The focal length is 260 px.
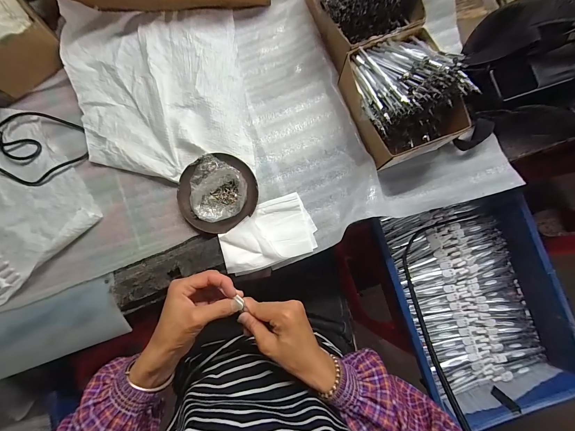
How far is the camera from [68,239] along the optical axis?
0.377 meters

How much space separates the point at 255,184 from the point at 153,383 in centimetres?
28.1

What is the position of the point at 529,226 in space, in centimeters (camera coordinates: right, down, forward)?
(44.4, 2.1, 48.1)

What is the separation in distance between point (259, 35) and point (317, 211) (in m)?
0.299

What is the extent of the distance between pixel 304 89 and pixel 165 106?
0.219 meters

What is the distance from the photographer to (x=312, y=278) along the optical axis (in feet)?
2.147

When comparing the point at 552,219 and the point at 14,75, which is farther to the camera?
the point at 552,219

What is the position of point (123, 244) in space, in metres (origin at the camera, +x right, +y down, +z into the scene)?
(-0.248, 0.044, 0.397)

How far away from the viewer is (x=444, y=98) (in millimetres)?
353

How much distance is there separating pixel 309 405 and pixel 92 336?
0.320 meters

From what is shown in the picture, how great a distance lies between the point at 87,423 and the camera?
0.280 m

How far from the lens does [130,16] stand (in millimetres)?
411

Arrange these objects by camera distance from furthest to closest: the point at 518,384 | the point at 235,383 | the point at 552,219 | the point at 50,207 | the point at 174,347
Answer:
the point at 552,219 > the point at 518,384 > the point at 50,207 > the point at 235,383 > the point at 174,347

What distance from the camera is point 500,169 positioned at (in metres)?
0.395

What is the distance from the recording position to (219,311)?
31.8 cm

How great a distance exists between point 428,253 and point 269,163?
0.366m

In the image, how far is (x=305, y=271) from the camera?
26.21 inches

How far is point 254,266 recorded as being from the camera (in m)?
0.389

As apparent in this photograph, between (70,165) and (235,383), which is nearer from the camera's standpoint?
(235,383)

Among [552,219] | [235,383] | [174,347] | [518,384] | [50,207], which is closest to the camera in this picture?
[174,347]

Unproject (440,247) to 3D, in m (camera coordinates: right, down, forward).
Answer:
(0.303, 0.063, 0.519)

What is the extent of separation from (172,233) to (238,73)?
273mm
